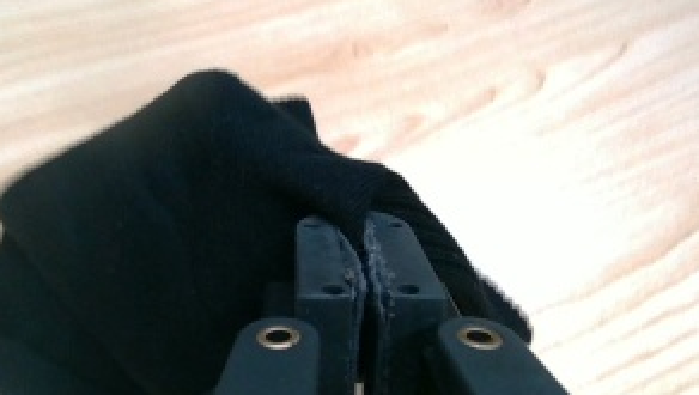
Estimate depth: the black cloth seen at (149, 262). (Unit: cm) Leave out the unit.
14.5
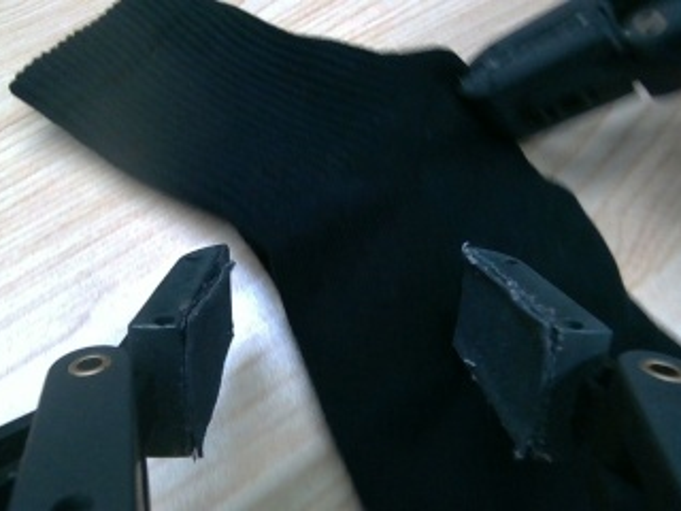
Estimate depth: the surface at (318, 245). (Unit: cm) Leave out the unit.
11.1
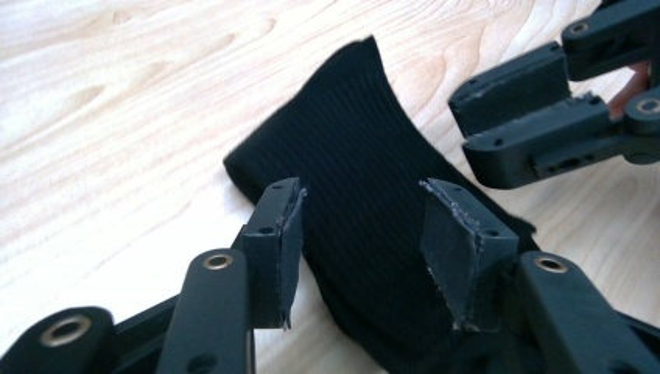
Estimate depth: the cloth seen at (351, 156). (Unit: cm) Leave out the unit.
15.3
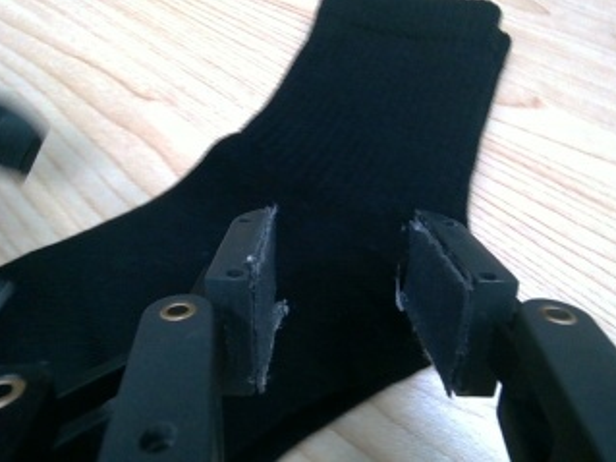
Estimate depth: the sock seen at (383, 115). (Unit: cm) Leave out the unit.
15.9
